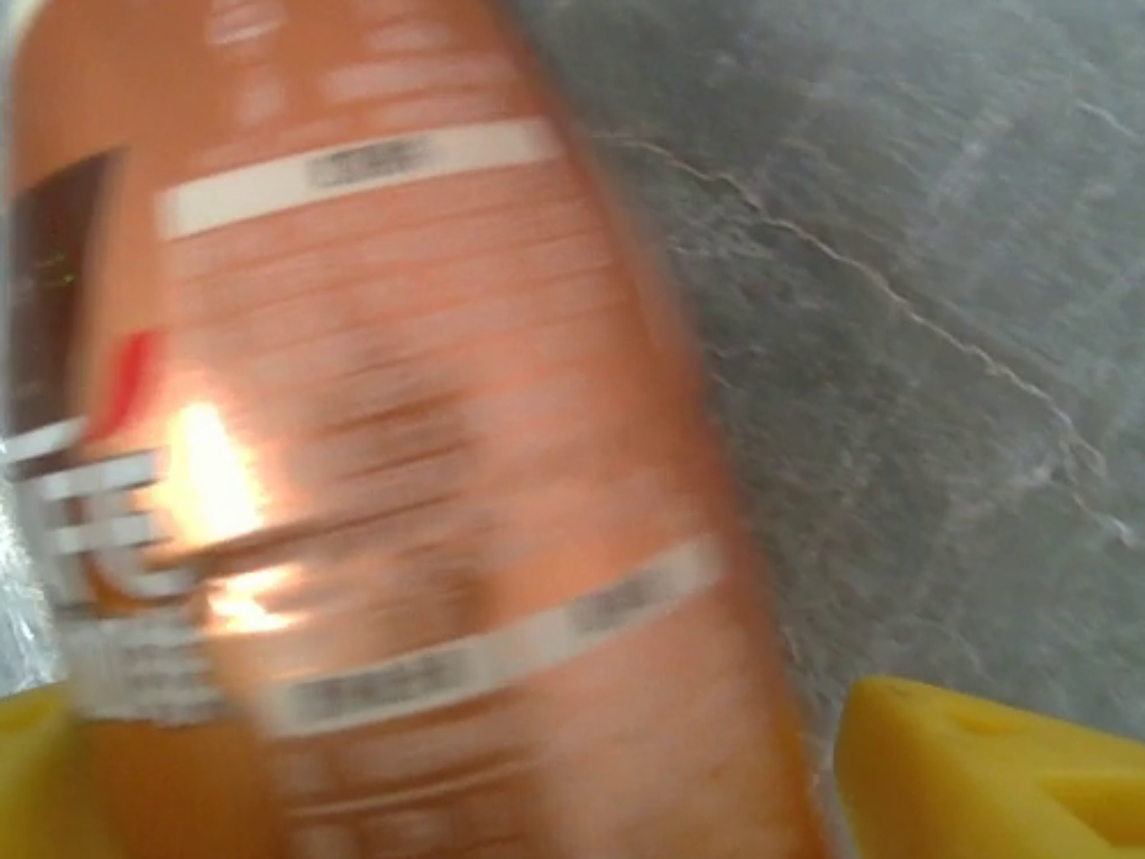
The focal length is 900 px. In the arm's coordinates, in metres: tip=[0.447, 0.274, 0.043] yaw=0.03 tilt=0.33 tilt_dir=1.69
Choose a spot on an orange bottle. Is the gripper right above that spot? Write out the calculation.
Orange bottle: pixel (399, 566)
Going straight down, the gripper lands at: (500, 638)
Error right in the image ≈ -0.005 m
Error up in the image ≈ 0.030 m
Image right, in the arm's axes = (cos(yaw), sin(yaw)) = (cos(0.03), sin(0.03)) = (1.000, 0.030)
Image up, in the arm's axes = (-sin(yaw), cos(yaw)) = (-0.030, 1.000)
Move = error right × image right + error up × image up = -0.005 × (1.000, 0.030) + 0.030 × (-0.030, 1.000) = (-0.006, 0.030) m
Goal = tip + move = (0.447, 0.274) + (-0.006, 0.030) = (0.441, 0.304) m
Length of the move = √((-0.006)² + 0.030²) = 0.031 m
Lined up (within 0.02 m)? 0.031 ≥ 0.02, so no
